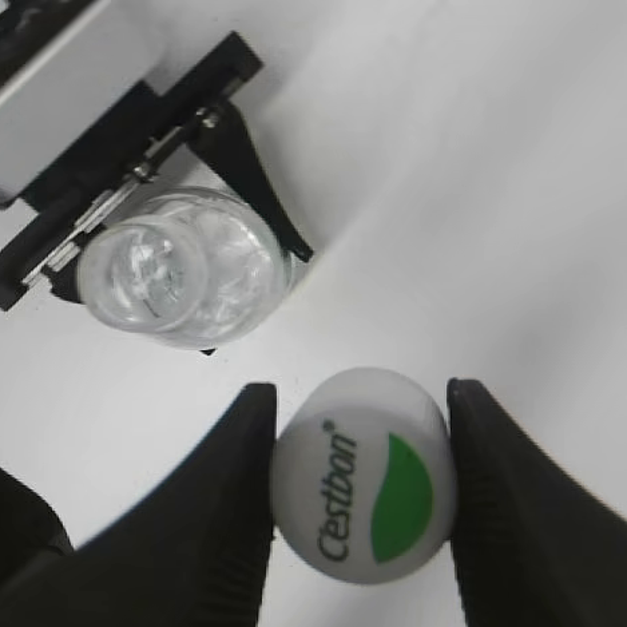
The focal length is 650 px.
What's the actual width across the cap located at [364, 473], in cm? 2.9 centimetres.
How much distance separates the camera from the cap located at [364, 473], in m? 0.099 metres.
